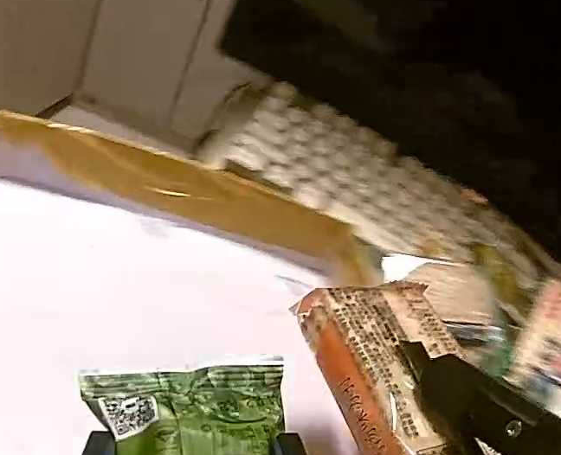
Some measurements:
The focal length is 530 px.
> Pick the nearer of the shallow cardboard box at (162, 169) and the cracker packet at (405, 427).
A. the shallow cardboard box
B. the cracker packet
B
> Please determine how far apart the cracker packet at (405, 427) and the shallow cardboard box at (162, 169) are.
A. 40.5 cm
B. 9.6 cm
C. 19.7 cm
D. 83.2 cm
C
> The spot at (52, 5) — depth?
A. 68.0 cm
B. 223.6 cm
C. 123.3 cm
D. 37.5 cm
C
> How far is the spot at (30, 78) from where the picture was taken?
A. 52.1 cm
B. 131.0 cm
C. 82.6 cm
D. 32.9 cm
B
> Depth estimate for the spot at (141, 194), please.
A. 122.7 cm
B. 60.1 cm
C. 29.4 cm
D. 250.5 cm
C
